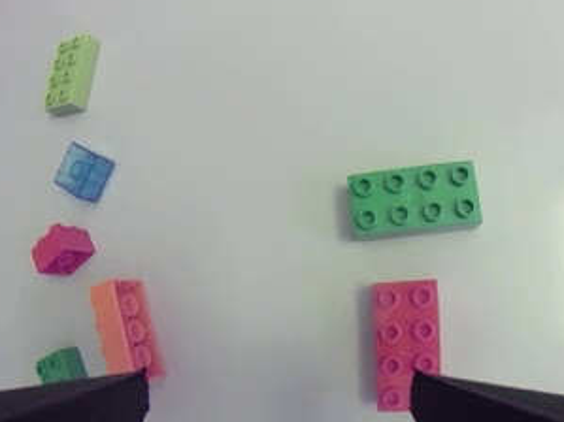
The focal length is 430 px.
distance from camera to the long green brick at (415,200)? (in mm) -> ~197 mm
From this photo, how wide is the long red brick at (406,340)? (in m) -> ~0.032 m
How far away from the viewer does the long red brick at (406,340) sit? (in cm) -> ~19.4 cm
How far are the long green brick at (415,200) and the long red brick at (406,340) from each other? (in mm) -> ~66 mm
